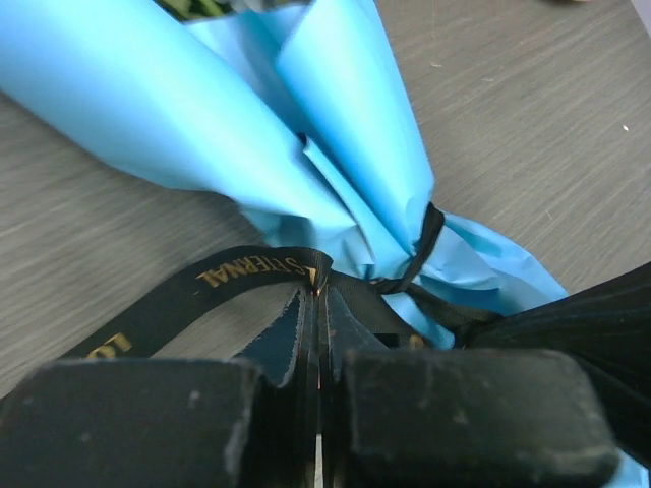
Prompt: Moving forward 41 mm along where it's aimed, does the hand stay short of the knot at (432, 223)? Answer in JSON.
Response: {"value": true}

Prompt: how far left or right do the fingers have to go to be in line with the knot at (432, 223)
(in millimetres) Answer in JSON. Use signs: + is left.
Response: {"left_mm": -57}

